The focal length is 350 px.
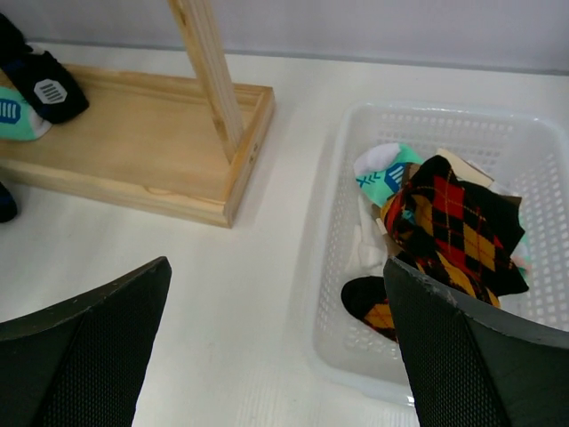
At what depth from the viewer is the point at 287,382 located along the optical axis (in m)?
0.401

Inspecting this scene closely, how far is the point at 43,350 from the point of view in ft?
0.228

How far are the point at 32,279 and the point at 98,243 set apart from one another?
0.333 feet

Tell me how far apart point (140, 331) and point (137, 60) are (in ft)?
2.434

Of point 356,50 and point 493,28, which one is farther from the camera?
point 356,50

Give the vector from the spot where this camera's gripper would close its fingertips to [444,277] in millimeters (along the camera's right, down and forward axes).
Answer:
(163, 40, 196)

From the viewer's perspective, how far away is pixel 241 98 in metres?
0.580

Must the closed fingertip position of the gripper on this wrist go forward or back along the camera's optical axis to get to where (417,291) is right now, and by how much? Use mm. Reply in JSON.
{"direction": "back", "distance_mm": 34}

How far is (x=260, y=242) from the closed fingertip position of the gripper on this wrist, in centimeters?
34.1

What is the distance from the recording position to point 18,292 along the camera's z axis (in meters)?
0.487

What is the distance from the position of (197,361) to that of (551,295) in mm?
399

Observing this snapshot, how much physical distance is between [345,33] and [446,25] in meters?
0.171

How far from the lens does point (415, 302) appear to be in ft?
0.380

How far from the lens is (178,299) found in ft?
1.512

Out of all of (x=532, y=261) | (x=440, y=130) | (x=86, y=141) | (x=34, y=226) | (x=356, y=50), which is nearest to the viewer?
(x=532, y=261)

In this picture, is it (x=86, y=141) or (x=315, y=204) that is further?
(x=86, y=141)

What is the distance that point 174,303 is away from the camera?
458 mm

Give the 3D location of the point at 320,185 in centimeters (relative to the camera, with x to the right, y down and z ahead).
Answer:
(5.4, -4.6, 52.4)

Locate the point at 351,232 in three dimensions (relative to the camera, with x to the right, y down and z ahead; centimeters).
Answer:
(8.9, 2.1, 46.2)

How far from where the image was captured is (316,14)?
617 mm

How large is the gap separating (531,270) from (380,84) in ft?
1.262

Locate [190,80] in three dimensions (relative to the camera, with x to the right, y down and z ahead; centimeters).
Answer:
(-15.9, -23.0, 58.8)

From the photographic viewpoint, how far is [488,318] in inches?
3.37

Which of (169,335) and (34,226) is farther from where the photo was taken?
(34,226)

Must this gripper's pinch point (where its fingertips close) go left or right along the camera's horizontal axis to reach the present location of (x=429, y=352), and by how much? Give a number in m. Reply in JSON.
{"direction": "right", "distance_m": 0.048}

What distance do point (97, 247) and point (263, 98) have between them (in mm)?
339

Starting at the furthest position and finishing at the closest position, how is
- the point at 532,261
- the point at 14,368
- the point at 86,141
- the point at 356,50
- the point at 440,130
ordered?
the point at 356,50 > the point at 86,141 > the point at 440,130 > the point at 532,261 > the point at 14,368
